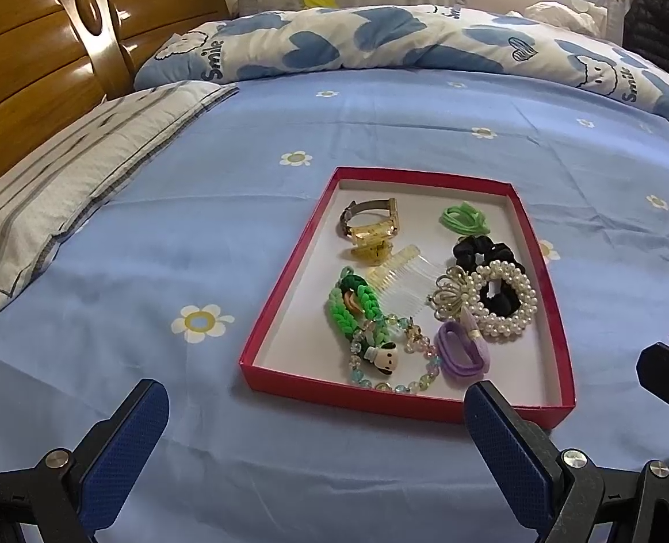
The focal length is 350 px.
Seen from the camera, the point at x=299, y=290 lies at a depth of 294 mm.
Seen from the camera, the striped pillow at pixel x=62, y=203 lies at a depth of 394 mm.
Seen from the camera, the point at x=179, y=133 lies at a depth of 627 mm.
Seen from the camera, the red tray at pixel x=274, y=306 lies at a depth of 255 mm.
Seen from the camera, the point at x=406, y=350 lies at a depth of 242 mm.
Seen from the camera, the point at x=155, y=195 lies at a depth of 449 mm.
